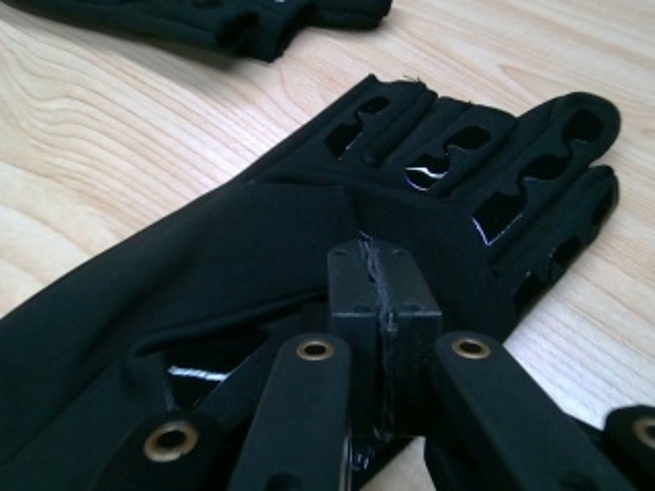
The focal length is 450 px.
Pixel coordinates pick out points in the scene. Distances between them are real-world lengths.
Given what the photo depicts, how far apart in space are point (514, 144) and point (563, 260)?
0.041 meters

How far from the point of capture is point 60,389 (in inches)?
3.69

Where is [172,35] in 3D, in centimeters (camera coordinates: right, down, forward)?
(-6.5, -8.9, 18.6)

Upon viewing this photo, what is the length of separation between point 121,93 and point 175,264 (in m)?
0.109

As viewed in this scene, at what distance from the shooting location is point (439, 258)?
0.110 metres

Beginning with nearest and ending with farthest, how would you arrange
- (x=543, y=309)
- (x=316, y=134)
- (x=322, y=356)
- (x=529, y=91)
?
(x=322, y=356)
(x=543, y=309)
(x=316, y=134)
(x=529, y=91)

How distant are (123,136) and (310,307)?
0.366 feet

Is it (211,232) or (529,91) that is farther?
(529,91)

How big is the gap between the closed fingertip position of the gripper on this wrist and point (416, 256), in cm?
1.5

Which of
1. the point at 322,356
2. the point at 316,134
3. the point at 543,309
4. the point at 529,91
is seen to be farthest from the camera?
the point at 529,91

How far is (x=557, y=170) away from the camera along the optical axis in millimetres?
139

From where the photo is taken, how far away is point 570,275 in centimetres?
13.1

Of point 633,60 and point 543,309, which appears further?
point 633,60

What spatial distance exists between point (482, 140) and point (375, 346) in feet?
0.299

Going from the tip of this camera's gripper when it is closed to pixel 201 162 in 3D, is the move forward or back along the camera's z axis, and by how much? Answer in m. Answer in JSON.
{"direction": "forward", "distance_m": 0.044}

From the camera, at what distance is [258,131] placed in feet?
0.536

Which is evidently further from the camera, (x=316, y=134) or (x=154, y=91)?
(x=154, y=91)

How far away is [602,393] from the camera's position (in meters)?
0.114

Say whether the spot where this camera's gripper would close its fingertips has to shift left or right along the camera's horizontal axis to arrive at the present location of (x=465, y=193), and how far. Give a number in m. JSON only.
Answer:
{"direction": "right", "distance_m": 0.030}

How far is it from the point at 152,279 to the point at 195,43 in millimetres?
122

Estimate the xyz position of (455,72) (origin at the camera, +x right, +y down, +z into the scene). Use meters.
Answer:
(0.051, -0.069, 0.178)

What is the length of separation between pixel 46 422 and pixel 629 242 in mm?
163

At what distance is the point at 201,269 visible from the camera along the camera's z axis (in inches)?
4.22

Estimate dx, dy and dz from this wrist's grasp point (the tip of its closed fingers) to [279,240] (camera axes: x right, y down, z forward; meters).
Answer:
(-0.021, -0.010, 0.000)

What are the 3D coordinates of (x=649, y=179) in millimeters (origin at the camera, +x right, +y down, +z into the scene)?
(108, -22, 149)

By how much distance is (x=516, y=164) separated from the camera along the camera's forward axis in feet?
0.444

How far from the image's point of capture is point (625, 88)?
0.568 ft
